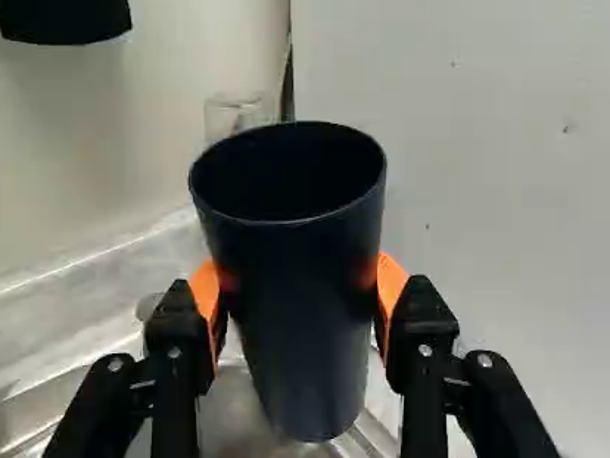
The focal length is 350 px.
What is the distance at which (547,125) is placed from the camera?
21.9cm

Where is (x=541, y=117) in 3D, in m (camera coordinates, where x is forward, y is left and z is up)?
(0.219, -0.149, 0.071)

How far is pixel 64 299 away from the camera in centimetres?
39.1

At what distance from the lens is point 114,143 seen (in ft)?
1.222

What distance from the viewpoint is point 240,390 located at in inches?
15.64

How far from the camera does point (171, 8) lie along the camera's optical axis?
342 millimetres

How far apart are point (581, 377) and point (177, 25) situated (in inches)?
18.72

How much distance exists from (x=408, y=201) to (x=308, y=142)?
0.188 meters

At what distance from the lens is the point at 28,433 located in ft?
1.056

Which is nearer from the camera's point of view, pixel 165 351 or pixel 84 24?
pixel 165 351

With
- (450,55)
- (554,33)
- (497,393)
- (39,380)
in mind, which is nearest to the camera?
(497,393)

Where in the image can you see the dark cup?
[310, 363]

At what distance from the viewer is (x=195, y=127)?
0.420 metres

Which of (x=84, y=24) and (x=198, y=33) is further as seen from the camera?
(x=198, y=33)

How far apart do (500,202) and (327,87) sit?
0.205 meters

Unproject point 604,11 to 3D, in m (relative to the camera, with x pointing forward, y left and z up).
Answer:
(0.175, -0.157, 0.114)

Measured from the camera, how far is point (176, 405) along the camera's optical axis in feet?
0.358

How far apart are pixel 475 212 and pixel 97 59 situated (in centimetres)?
37.4
